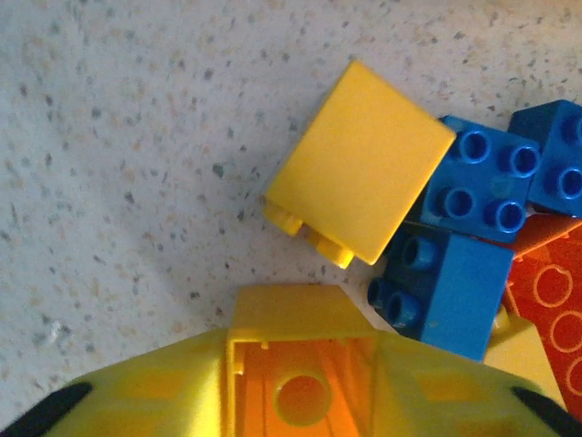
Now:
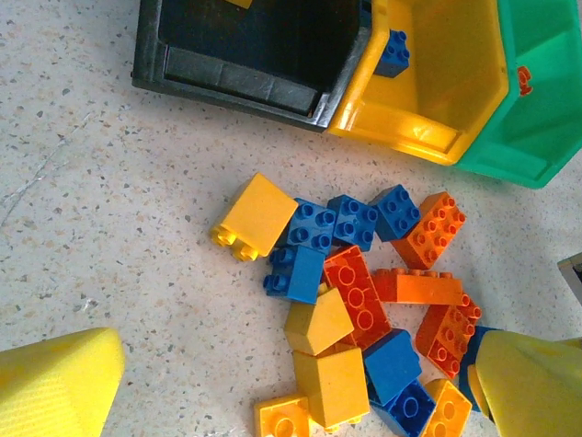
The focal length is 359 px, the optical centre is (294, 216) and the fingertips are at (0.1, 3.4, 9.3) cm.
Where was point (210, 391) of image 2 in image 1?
out of view
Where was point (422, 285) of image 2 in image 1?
out of view
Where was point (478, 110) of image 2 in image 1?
out of view
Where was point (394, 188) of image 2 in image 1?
out of view
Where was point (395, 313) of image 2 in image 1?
out of view
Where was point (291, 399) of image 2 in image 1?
out of view
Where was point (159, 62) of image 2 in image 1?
out of view
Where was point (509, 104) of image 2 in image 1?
out of view
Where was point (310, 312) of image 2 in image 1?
[468, 376]
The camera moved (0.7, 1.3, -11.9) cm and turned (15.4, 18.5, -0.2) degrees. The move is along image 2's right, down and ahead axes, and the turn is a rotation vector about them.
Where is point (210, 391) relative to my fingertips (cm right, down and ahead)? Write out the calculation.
Same point in image 1: out of view, so can't triangulate
Depth ~ 20.4 cm
Right of the camera = (x - centre x) * depth / focal length = (210 - 294) * 20.4 / 359 = -4.8 cm
Down from the camera = (y - centre y) * depth / focal length = (391 - 216) * 20.4 / 359 = 9.9 cm
From the fingertips = (right, down, depth) - fingertips = (-4.8, 9.9, 20.4) - (0.1, 3.4, 9.3) = (-4.9, 6.5, 11.1) cm
Between the fingers? no
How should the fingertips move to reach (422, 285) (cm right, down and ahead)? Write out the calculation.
Same point in image 1: out of view, so can't triangulate
Depth ~ 24.9 cm
Right of the camera = (x - centre x) * depth / focal length = (422 - 294) * 24.9 / 359 = 8.9 cm
Down from the camera = (y - centre y) * depth / focal length = (285 - 216) * 24.9 / 359 = 4.8 cm
From the fingertips = (right, down, depth) - fingertips = (8.9, 4.8, 24.9) - (0.1, 3.4, 9.3) = (8.8, 1.4, 15.6) cm
Between the fingers? no
